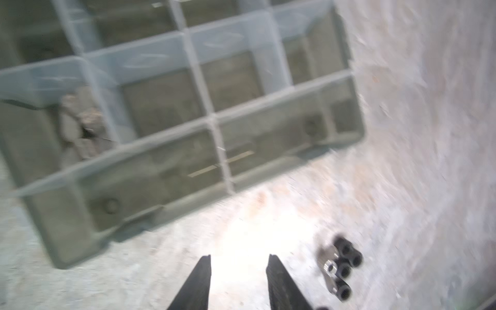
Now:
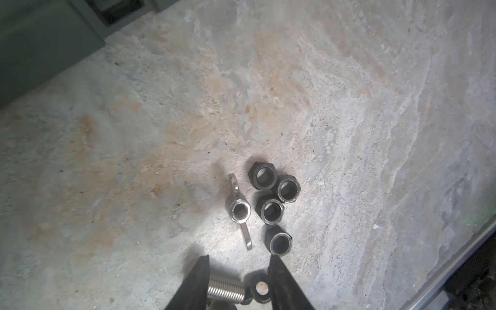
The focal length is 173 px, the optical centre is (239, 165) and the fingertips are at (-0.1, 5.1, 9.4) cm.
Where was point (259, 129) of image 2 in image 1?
[344, 218]
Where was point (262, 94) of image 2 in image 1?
[351, 198]
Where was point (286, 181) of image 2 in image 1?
[357, 254]
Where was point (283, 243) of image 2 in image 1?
[344, 292]
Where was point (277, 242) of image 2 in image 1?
[342, 292]
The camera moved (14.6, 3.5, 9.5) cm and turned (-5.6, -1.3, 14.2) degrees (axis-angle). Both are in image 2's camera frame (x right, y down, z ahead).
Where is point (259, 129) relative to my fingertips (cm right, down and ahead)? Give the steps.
In image 1: (344, 218)
Lens distortion: small
With the camera's turn undone = (344, 218) rotated by (5.6, 1.3, -14.2) degrees = (355, 173)
Disparity in x = 355 - 259 = 96 px
Pixels from centre = 355 - 239 = 116 px
Depth = (focal length · move right - pixels from centre · move ahead) / disparity = (173 · 14.6 - 116 · 9.5) / 96 = (2525.8 - 1102) / 96 = 1423.8 / 96 = 14.8 cm
Right of the camera ≈ 1.7 cm
Down from the camera ≈ -2.9 cm
Offset = (right, down, depth) - fingertips = (1.7, -2.9, 14.8) - (-0.1, 5.1, 9.4) = (1.8, -8.0, 5.4) cm
Between the fingers? no
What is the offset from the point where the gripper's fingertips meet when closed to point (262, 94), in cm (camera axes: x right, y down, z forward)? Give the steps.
In image 1: (351, 198)
Lens distortion: small
With the camera's turn undone = (351, 198) rotated by (5.6, 1.3, -14.2) degrees = (359, 152)
Disparity in x = 359 - 262 = 97 px
Pixels from centre = 359 - 239 = 120 px
Depth = (focal length · move right - pixels from centre · move ahead) / disparity = (173 · 14.6 - 120 · 9.5) / 97 = (2525.8 - 1140) / 97 = 1385.8 / 97 = 14.3 cm
Right of the camera ≈ 1.9 cm
Down from the camera ≈ -5.5 cm
Offset = (right, down, depth) - fingertips = (1.9, -5.5, 14.3) - (-0.1, 5.1, 9.4) = (2.0, -10.6, 4.9) cm
Between the fingers? no
